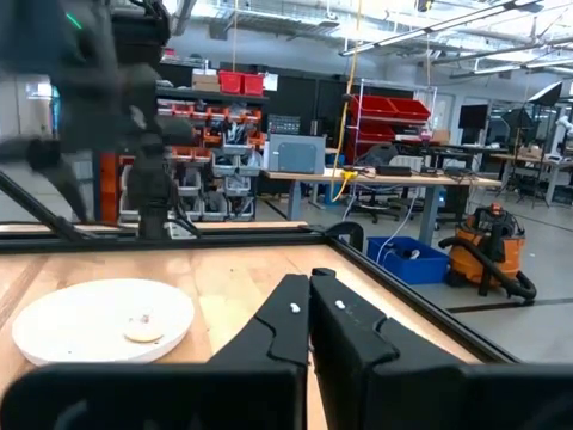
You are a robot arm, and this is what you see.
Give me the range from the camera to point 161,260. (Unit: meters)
0.691 meters from the camera.

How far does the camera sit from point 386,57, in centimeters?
Depth: 537.7 centimeters.

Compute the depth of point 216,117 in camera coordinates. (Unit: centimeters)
About 237.1 centimeters.

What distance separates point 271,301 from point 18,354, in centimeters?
I get 43.8 centimeters.

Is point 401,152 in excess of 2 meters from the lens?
yes

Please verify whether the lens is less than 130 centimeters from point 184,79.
no

